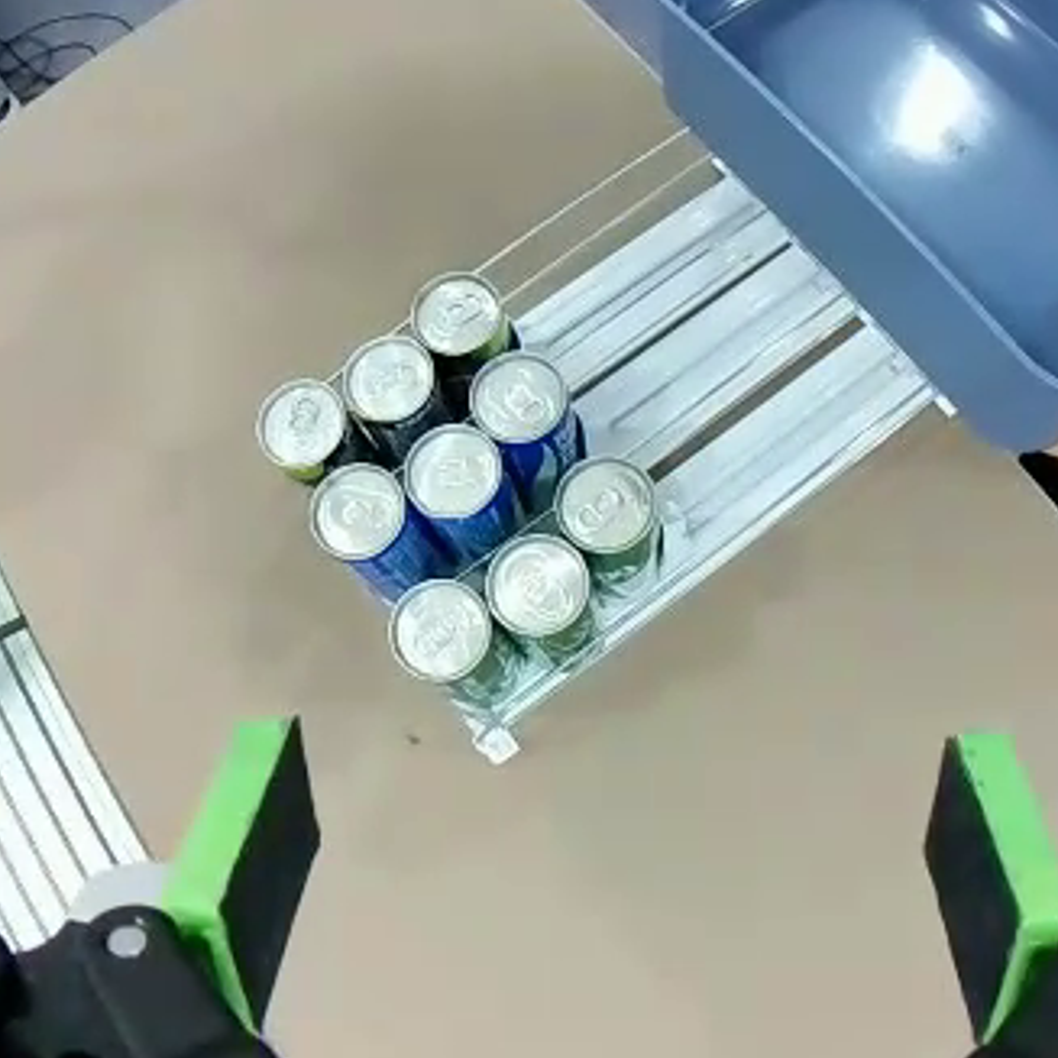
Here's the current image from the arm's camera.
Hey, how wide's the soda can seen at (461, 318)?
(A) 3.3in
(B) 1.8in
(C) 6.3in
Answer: B
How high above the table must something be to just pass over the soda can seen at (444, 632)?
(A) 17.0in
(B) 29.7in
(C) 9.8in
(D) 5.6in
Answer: D
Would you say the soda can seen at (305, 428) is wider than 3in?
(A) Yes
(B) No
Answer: B
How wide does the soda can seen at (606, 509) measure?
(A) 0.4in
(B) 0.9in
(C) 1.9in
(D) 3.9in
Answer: C
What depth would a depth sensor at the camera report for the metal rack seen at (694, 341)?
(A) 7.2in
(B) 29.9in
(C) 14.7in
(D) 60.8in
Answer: B
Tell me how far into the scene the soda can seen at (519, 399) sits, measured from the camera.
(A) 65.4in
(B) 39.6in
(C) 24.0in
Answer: C
